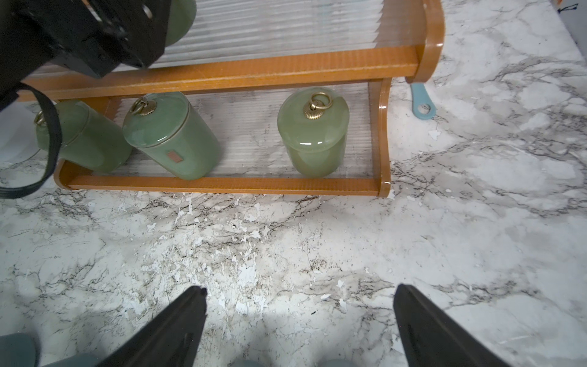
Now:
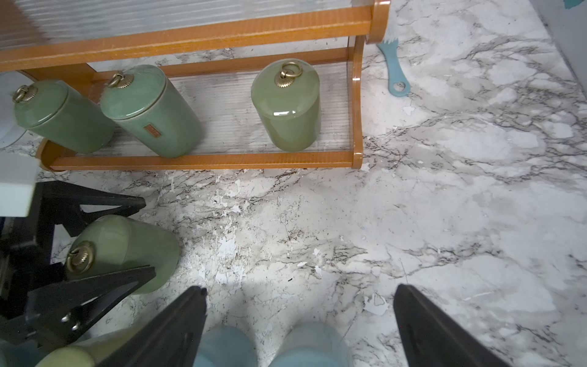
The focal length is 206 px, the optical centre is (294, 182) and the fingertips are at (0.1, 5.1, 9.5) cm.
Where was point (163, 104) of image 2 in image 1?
[185, 130]
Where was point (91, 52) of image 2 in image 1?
[119, 86]
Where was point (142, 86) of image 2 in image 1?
[166, 113]
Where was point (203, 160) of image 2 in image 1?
[222, 184]
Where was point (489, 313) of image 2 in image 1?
[527, 359]
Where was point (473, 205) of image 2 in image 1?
[506, 239]
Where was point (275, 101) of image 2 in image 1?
[302, 131]
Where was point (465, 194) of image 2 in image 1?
[497, 227]
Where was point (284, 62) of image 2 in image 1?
[312, 91]
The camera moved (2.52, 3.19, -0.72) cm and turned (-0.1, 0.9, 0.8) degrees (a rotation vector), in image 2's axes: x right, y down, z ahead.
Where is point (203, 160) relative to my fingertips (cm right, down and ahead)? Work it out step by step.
Same point in image 1: (222, 184)
Lens distortion: small, but non-square pixels can throw off triangulation
Depth ≈ 28.9 cm
Right of the camera ≈ -12.8 cm
Down from the camera ≈ -2.8 cm
From the fingertips = (right, down, depth) − fingertips = (-12.8, -2.8, 28.9) − (0.1, 5.1, 9.5) = (-12.9, -7.9, 19.4) cm
Between the fingers? no
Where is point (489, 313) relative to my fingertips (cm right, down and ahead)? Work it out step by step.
Same point in image 1: (527, 359)
Lens distortion: small
Corrected for the turn = (527, 359) rotated by (0.1, -0.9, -0.8) degrees = (522, 352)
Disparity in y = 352 − 313 = 39 px
Pixels from centre = 352 − 182 = 170 px
Depth = (focal length × move down − pixels from centre × move ahead) / disparity = (206 × 3.19 − 170 × (-0.72)) / 39 = (657.14 − (-122.4)) / 39 = 779.54 / 39 = 20.0 cm
Right of the camera ≈ 18.9 cm
Down from the camera ≈ 12.0 cm
From the fingertips = (right, down, depth) − fingertips = (18.9, 12.0, 20.0) − (0.1, 5.1, 9.5) = (18.8, 6.9, 10.5) cm
Between the fingers? no
